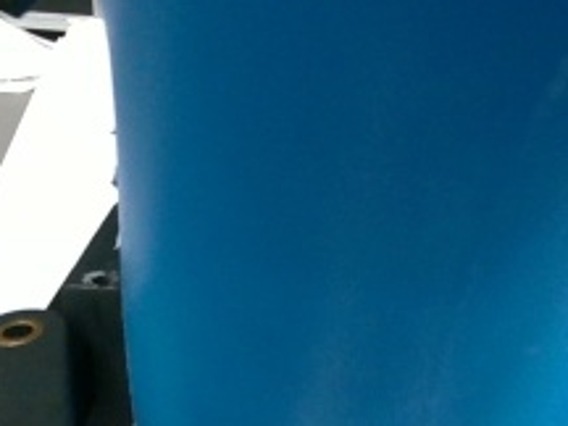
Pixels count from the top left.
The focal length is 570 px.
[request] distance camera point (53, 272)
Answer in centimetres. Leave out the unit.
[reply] 24.3
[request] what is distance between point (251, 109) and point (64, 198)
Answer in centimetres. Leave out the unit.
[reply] 26.2
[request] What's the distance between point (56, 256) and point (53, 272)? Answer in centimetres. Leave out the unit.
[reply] 1.0
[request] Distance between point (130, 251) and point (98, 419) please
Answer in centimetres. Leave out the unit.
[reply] 3.7
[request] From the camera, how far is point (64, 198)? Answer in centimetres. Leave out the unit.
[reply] 28.2
